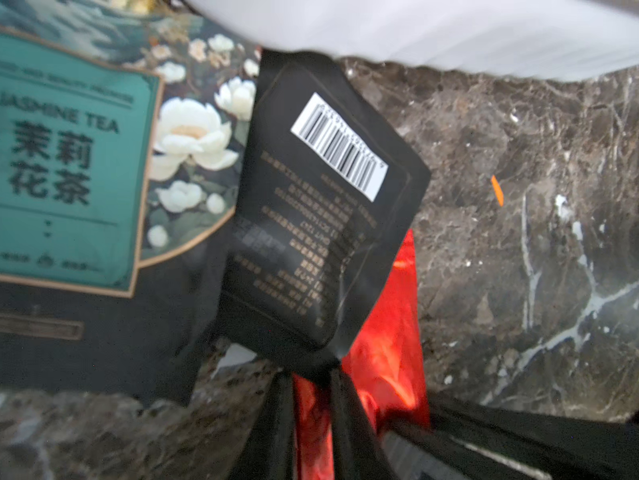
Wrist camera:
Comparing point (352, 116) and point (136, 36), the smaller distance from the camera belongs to point (136, 36).
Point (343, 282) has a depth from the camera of 90 mm.
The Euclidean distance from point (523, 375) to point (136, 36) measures 215 mm.
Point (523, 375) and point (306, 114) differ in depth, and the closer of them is point (306, 114).
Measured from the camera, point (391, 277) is 102 mm away.
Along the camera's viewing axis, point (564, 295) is 163 mm out.
